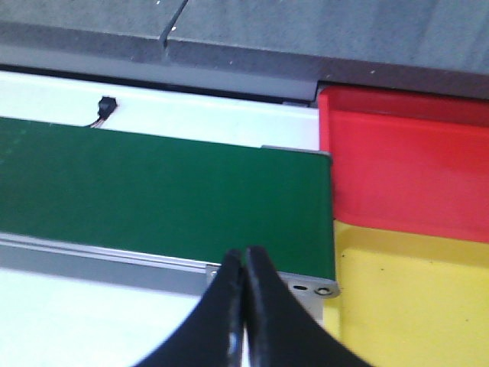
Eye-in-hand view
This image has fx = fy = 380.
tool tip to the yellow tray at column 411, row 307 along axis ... 21 centimeters
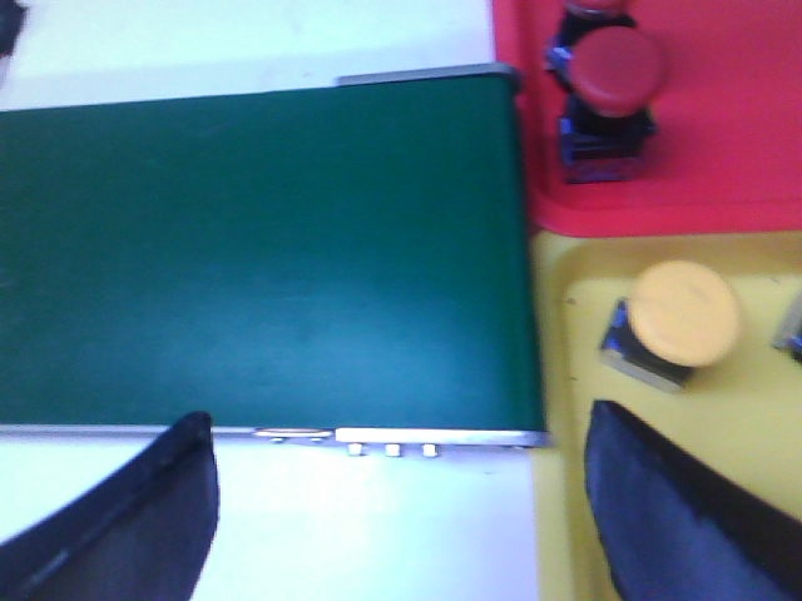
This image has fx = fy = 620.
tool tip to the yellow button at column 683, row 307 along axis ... 11 centimeters
